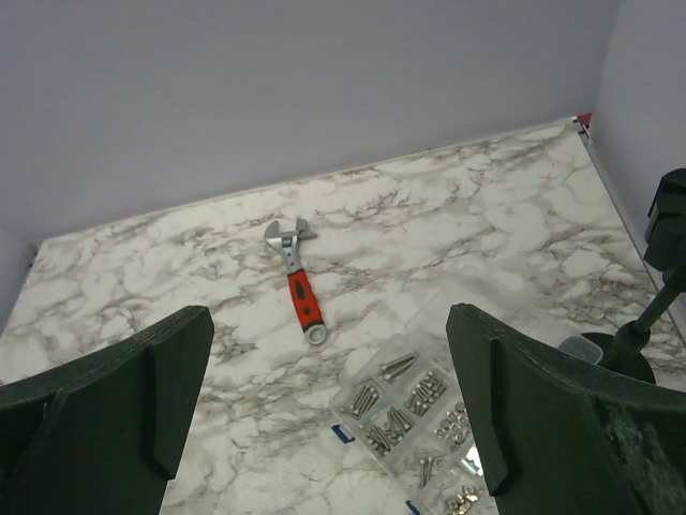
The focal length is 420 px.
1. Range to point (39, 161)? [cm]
I'd estimate 75.9 centimeters.
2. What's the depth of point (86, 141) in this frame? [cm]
Around 72.7 centimeters.
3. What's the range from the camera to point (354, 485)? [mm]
The depth is 510 millimeters.
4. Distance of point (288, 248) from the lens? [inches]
The camera is 28.3 inches from point (288, 248).
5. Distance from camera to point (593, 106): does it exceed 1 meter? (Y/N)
N
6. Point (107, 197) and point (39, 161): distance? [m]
0.129 meters
